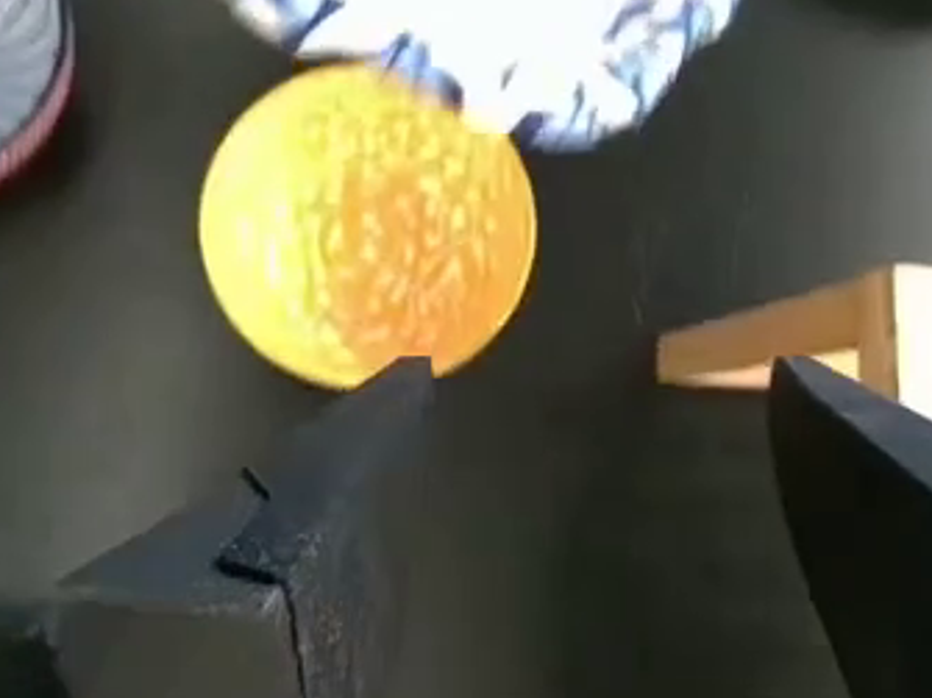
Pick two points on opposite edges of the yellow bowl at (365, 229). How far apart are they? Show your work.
Physical size ~ 11.9 cm
Opposite edges: (214, 156), (510, 316)
Apparent size = sqrt((510 - 214)**2 + (316 - 156)**2) = 336 px
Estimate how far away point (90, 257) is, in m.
0.350
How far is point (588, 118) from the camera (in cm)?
19.1
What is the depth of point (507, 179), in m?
0.350
